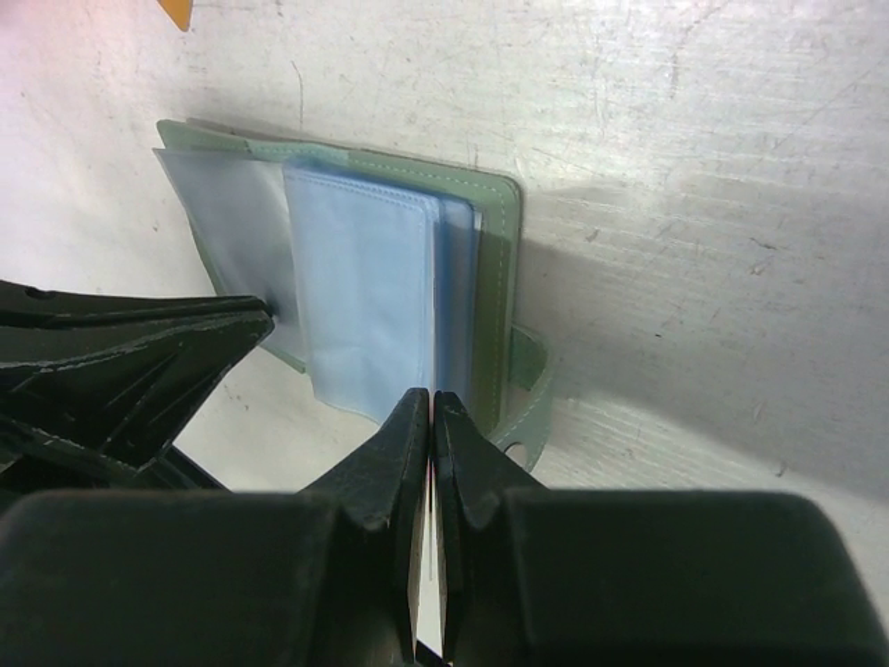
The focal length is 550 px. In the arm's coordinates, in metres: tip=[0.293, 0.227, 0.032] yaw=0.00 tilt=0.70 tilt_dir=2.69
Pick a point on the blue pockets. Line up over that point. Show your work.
Blue pockets: at (368, 292)
Going straight down, the gripper lands at: (488, 352)
Offset right in the image ≈ -0.042 m
Offset up in the image ≈ 0.011 m
Image right, in the arm's axes = (cos(yaw), sin(yaw)) = (cos(0.00), sin(0.00)) = (1.000, 0.000)
Image up, in the arm's axes = (-sin(yaw), cos(yaw)) = (0.000, 1.000)
Move = offset right × image right + offset up × image up = -0.042 × (1.000, 0.000) + 0.011 × (0.000, 1.000) = (-0.042, 0.011) m
Target = tip + move = (0.293, 0.227) + (-0.042, 0.011) = (0.251, 0.238) m
Distance to move = √((-0.042)² + 0.011²) = 0.043 m
Lined up before moving (within 0.02 m)? 0.043 ≥ 0.02, so no
